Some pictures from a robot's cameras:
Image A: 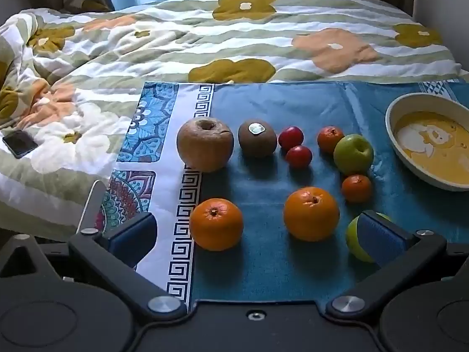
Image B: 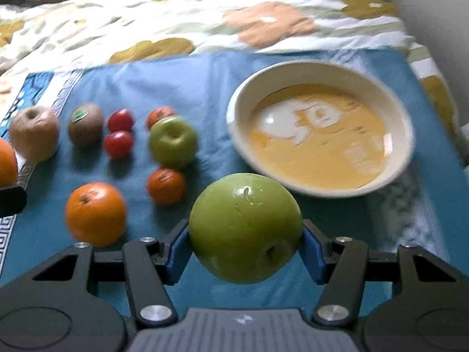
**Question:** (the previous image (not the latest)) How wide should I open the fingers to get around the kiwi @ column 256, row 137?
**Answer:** About 0.050 m

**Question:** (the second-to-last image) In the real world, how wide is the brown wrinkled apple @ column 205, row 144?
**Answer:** About 0.070 m

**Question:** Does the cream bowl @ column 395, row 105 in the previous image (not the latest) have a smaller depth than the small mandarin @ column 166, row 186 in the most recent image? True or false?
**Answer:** False

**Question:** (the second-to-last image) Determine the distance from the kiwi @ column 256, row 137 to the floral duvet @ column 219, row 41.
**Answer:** About 0.750 m

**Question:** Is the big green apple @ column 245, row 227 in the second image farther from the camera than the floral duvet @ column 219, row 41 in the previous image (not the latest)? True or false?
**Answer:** False

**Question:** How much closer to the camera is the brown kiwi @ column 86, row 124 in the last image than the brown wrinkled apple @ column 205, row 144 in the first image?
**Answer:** 0.050 m

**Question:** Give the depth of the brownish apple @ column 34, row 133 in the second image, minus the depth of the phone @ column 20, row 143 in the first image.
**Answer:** -0.424 m

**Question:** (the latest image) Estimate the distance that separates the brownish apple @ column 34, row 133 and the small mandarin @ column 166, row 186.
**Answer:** About 0.180 m

